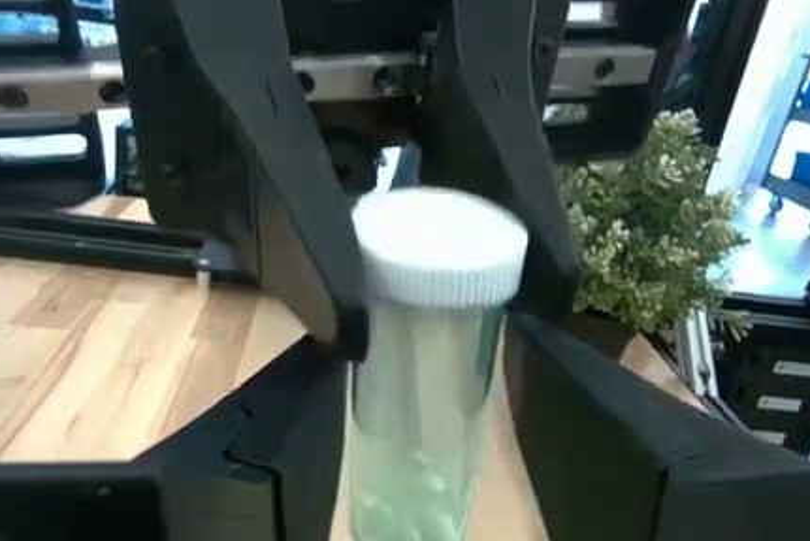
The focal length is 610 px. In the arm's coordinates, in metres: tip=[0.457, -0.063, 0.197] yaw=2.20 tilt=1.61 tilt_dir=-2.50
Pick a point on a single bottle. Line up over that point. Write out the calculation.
Single bottle: pixel (428, 385)
Where the gripper would land: (424, 343)
Gap right in the picture ≈ -0.001 m
Gap up in the picture ≈ -0.017 m
Picture right, in the arm's axes = (cos(yaw), sin(yaw)) = (cos(2.20), sin(2.20)) = (-0.589, 0.808)
Picture up, in the arm's axes = (-sin(yaw), cos(yaw)) = (-0.808, -0.589)
Move = gap right · picture right + gap up · picture up = -0.001 · (-0.589, 0.808) + (-0.017) · (-0.808, -0.589) = (0.014, 0.009) m
New position = tip + move = (0.457, -0.063) + (0.014, 0.009) = (0.471, -0.054) m
Length of the move = √(0.014² + 0.009²) = 0.017 m
Already lined up (within 0.02 m)? 0.017 < 0.02, so yes
